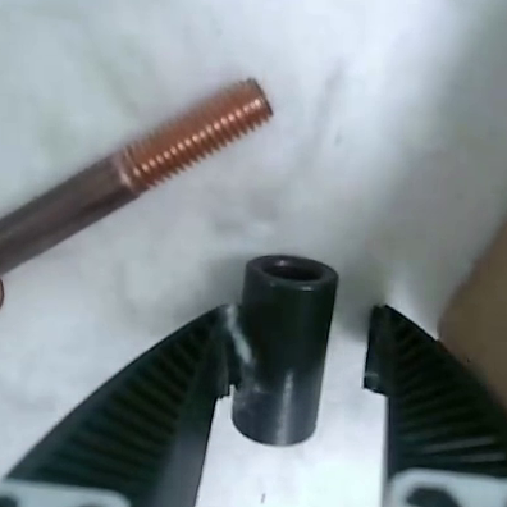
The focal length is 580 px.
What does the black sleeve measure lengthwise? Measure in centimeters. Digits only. 4.1
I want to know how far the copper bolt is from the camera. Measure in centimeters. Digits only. 12.1
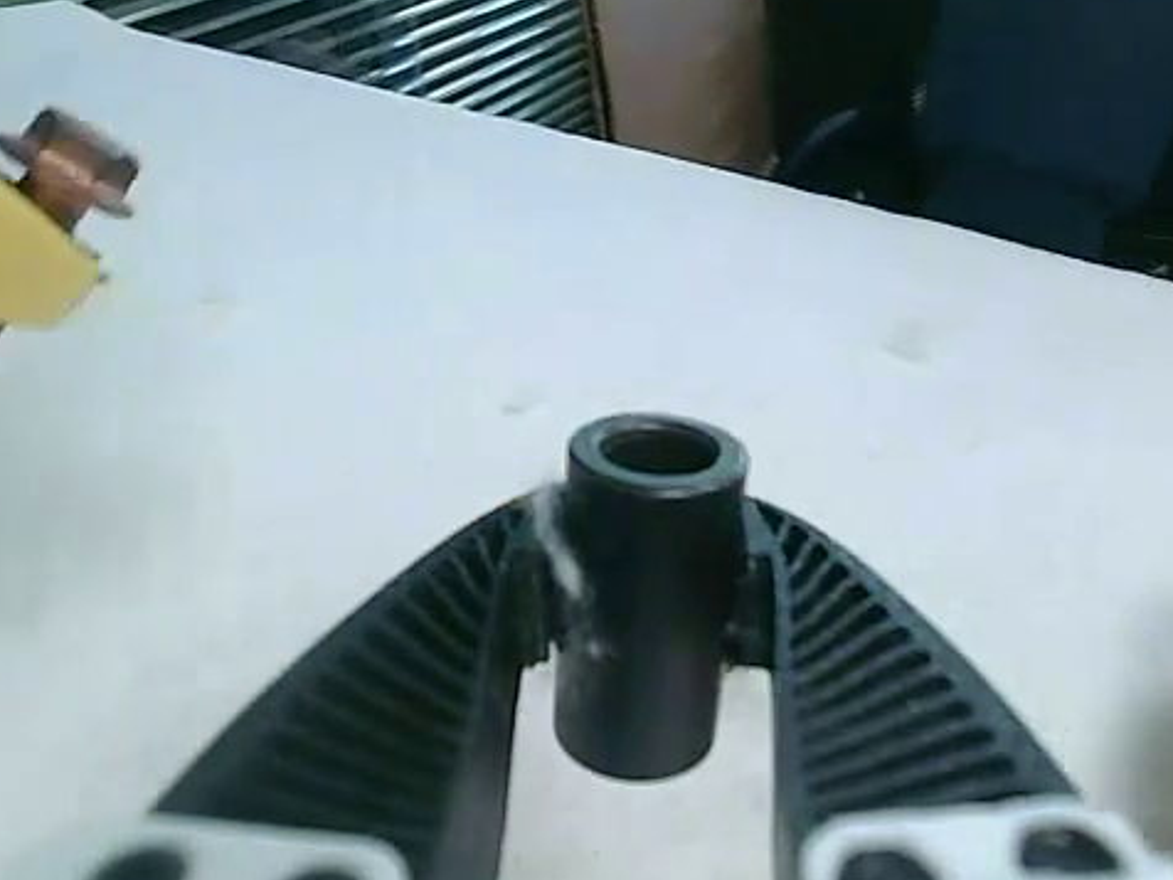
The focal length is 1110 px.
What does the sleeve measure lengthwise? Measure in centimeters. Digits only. 4.2
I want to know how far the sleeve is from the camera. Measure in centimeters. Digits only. 11.8
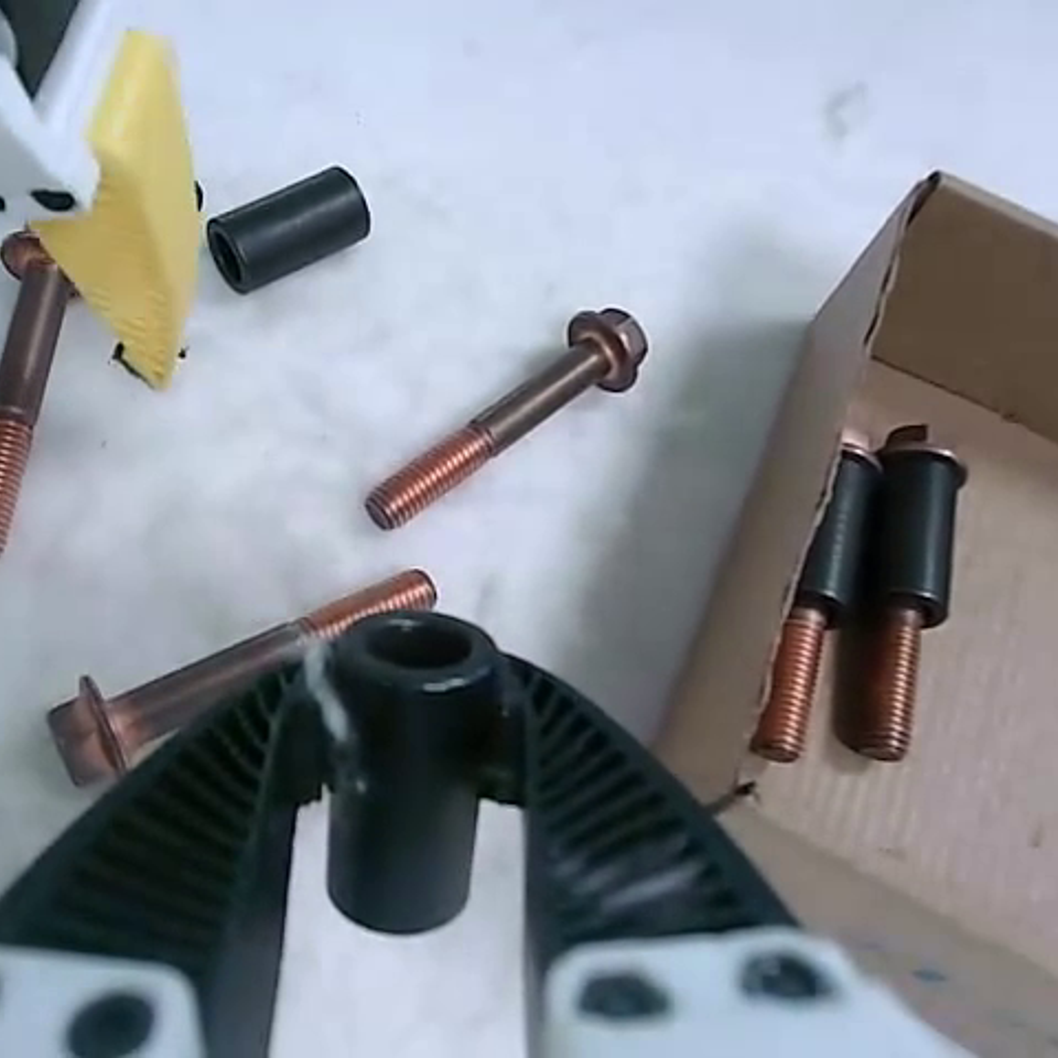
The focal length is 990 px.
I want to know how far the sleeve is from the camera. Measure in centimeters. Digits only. 11.8
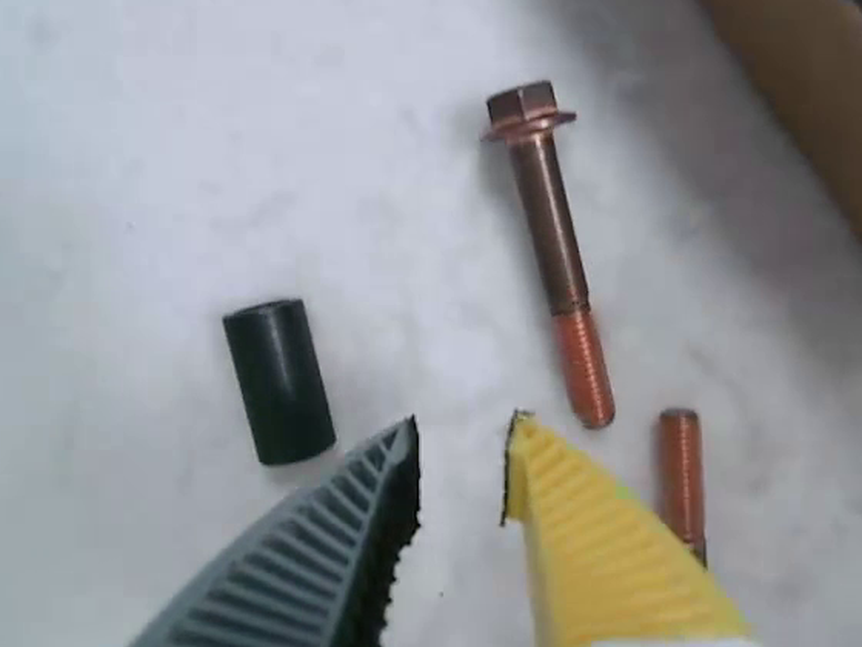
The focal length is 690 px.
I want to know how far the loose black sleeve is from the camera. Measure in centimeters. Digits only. 15.3
